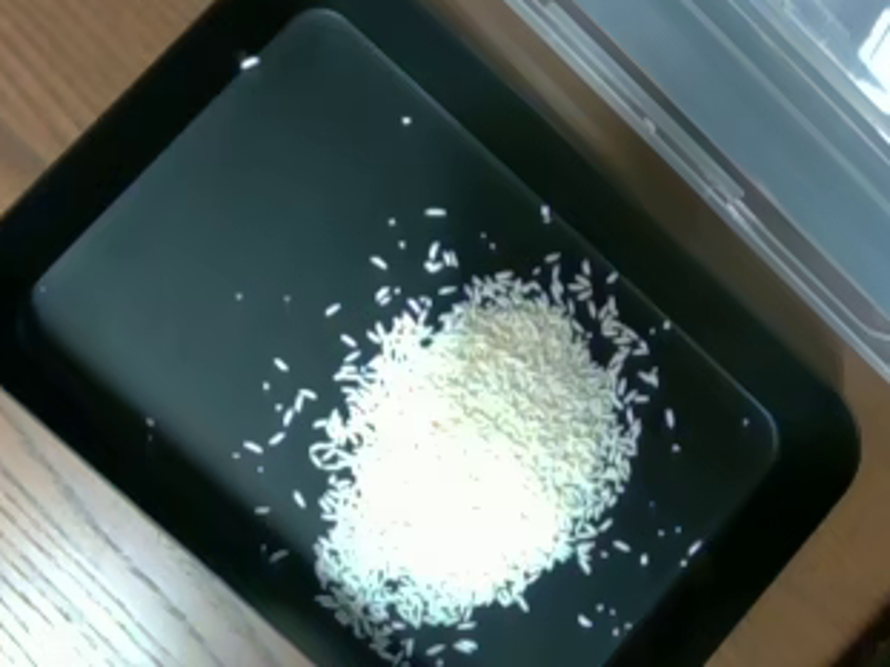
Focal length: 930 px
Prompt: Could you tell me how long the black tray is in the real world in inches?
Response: 11.6 in

